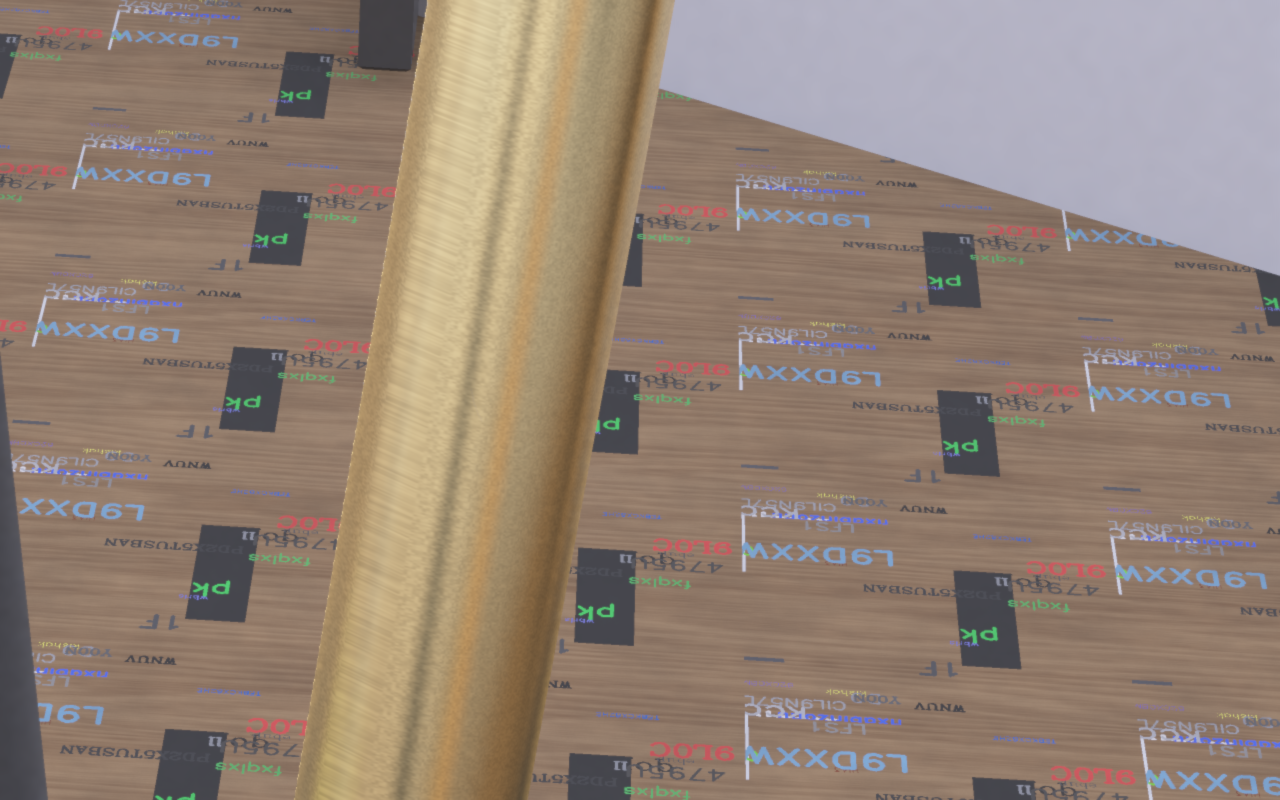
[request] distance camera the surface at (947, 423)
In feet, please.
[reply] roughly 10.7 ft
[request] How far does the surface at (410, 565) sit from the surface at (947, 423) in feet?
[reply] roughly 7.8 ft
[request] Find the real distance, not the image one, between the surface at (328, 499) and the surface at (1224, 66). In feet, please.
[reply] roughly 2.5 ft
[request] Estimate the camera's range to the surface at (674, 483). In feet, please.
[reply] roughly 10.4 ft
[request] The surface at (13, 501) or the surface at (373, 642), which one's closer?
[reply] the surface at (13, 501)
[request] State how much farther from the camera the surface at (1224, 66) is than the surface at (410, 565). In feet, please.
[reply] roughly 8.3 ft
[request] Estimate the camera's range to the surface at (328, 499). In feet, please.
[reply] roughly 10.3 ft
